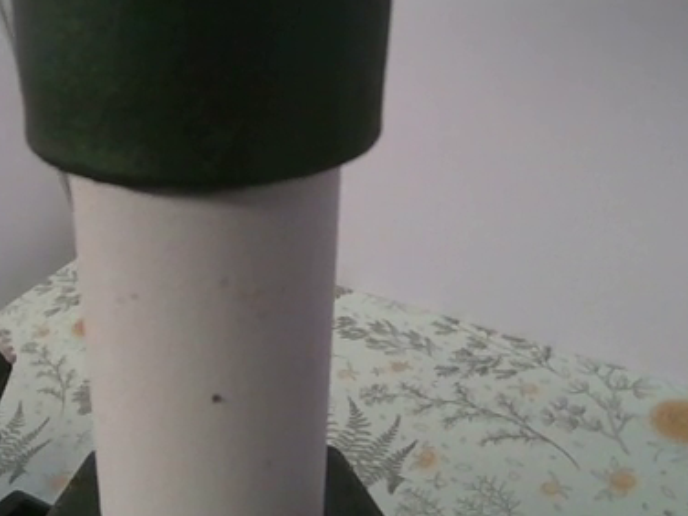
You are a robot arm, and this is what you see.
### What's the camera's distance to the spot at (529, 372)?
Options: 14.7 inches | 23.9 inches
23.9 inches

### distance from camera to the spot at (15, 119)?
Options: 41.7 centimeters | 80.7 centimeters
80.7 centimeters

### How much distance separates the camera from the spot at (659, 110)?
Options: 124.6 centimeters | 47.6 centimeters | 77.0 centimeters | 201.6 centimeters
47.6 centimeters

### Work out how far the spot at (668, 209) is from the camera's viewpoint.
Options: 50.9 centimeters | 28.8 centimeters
50.9 centimeters

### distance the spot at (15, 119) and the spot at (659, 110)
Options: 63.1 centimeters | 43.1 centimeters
63.1 centimeters

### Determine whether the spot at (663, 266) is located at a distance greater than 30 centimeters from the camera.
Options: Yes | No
Yes

